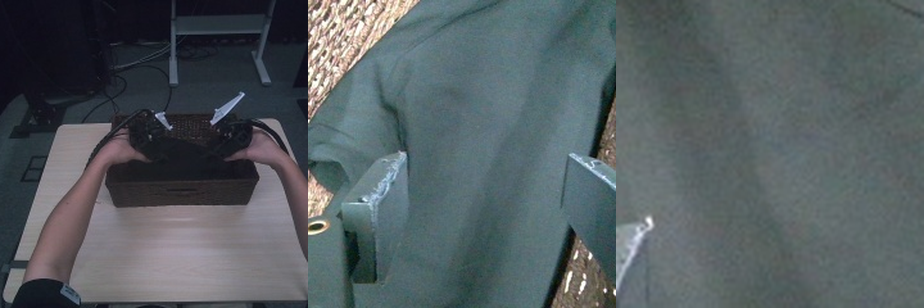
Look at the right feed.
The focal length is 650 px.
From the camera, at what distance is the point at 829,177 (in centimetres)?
21.1

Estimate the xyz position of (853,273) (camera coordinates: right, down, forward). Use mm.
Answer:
(25, 36, 196)

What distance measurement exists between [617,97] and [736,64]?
0.047m

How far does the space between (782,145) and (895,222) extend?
0.155 feet

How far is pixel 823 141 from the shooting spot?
0.216m

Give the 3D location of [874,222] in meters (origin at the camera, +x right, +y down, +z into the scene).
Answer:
(0.032, 0.021, 0.201)

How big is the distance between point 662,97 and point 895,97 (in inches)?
3.31

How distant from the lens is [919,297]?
187 millimetres

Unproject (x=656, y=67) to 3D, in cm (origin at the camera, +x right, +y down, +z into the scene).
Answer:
(-4.3, -3.2, 24.6)

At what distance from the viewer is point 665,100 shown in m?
0.241

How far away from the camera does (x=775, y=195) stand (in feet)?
0.705

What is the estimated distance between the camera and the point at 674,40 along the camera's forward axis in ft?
0.817

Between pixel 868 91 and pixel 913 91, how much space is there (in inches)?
0.56

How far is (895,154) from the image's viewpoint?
8.22 inches

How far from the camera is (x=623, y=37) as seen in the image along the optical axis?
0.253 m

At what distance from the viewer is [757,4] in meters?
0.244

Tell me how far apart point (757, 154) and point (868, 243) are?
0.050 meters

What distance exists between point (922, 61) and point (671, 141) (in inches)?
3.54
